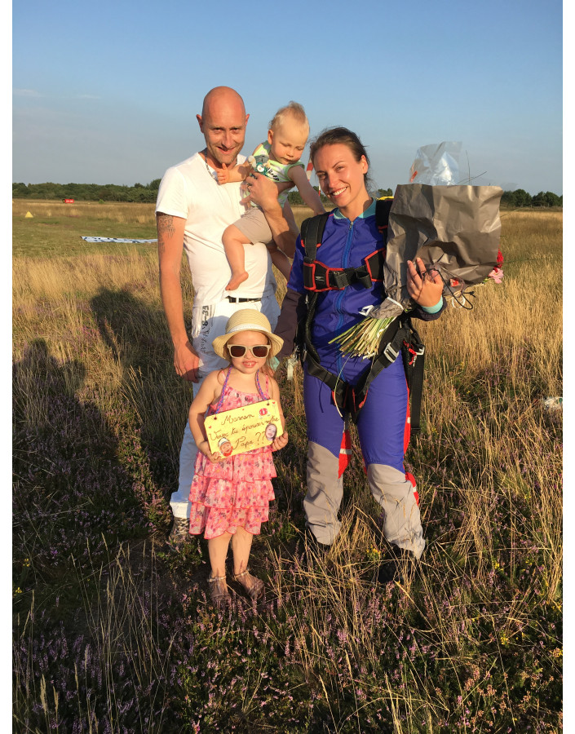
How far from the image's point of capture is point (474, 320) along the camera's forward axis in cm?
674

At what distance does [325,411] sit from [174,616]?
1.54m

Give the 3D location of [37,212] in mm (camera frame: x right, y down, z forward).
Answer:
(-25333, -15688, 46219)

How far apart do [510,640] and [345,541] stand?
1040 millimetres

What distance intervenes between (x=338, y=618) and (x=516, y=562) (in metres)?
1.19

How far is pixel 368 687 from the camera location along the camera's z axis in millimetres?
2211

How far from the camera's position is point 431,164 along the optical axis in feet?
7.71

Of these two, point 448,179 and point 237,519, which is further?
point 237,519

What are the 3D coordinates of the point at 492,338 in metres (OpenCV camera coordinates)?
(2.75, -0.38, 6.11)

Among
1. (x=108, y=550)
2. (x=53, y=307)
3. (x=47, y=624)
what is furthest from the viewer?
(x=53, y=307)

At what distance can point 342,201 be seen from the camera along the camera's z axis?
260 cm

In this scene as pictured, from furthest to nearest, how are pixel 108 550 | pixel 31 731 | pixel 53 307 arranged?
pixel 53 307, pixel 108 550, pixel 31 731

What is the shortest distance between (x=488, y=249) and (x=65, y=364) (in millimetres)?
5544

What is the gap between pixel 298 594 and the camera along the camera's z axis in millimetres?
2779

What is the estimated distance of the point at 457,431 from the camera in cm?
422

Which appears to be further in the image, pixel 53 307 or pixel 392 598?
pixel 53 307

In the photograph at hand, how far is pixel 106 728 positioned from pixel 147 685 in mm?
281

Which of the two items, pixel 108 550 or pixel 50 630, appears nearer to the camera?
pixel 50 630

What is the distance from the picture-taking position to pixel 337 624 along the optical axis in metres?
2.51

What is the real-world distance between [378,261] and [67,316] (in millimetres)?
7419

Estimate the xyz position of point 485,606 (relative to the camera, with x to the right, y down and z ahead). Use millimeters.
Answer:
(1093, 1320, 2512)

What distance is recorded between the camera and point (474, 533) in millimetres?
2809

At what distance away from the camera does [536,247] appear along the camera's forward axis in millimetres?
16578
